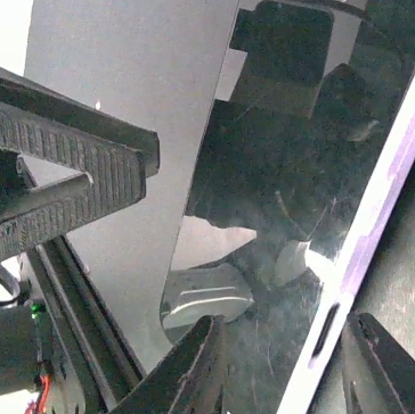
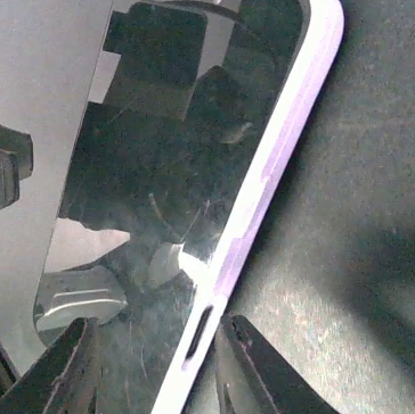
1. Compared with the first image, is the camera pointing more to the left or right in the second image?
right
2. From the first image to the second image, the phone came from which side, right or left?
right
